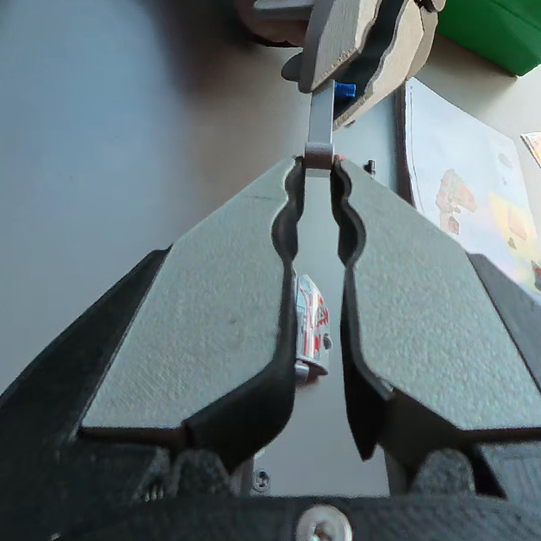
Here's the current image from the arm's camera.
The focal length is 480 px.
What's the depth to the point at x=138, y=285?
3.6 inches
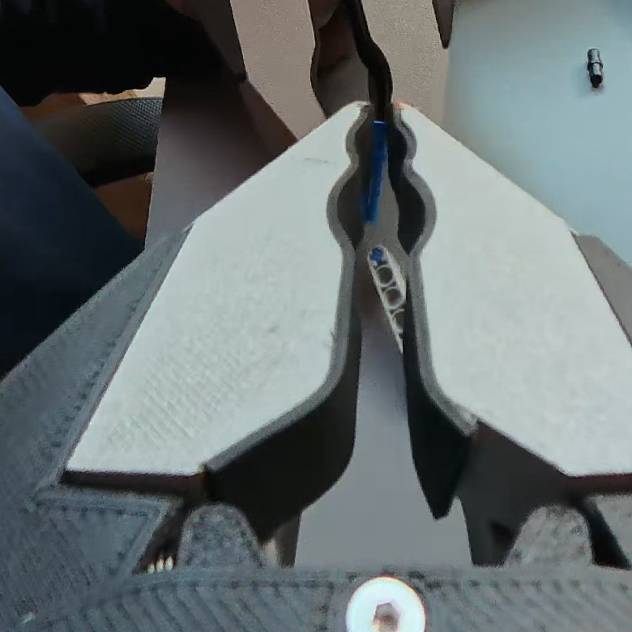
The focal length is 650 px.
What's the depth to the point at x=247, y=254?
3.7 inches
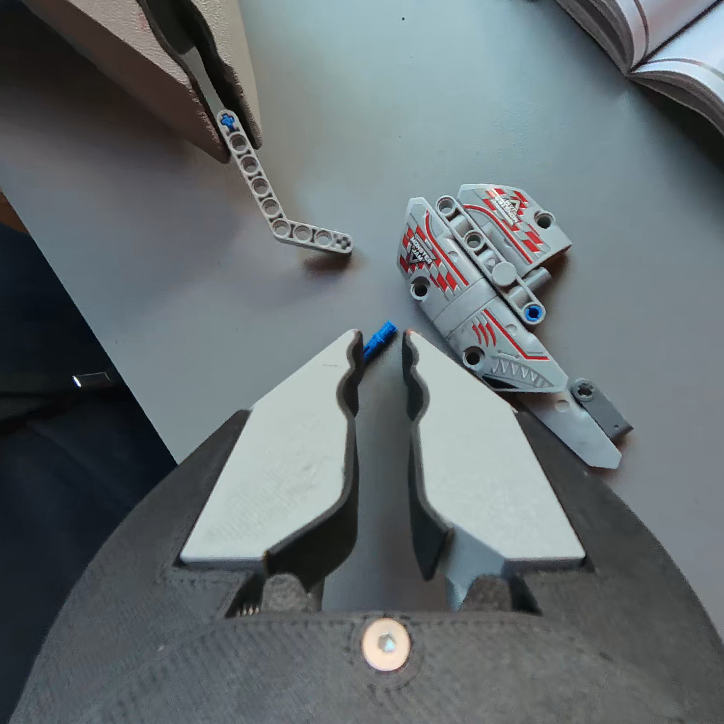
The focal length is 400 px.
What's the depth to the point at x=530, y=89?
5.8 inches
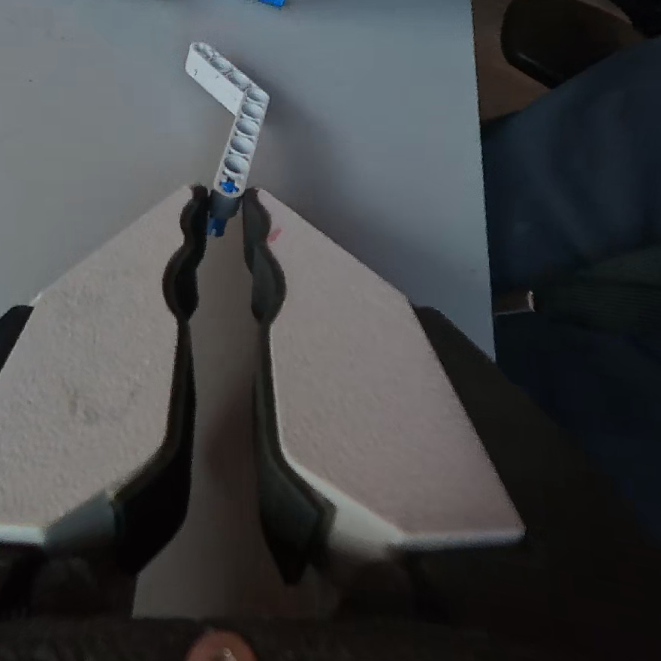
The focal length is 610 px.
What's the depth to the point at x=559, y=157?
10.4 inches
